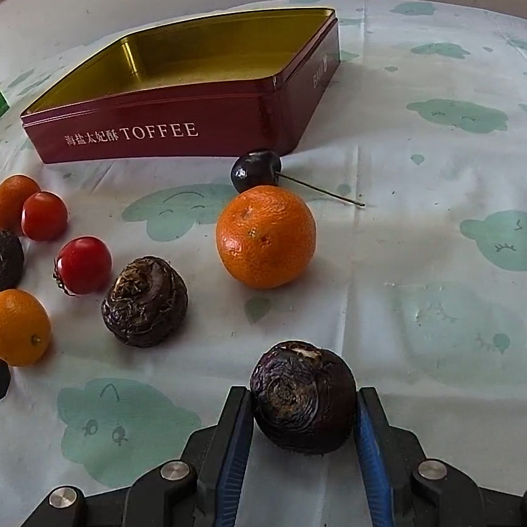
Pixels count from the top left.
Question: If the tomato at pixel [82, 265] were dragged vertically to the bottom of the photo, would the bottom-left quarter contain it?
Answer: Yes.

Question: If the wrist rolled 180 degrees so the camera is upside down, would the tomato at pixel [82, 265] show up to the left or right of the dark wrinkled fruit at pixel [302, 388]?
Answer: Right.

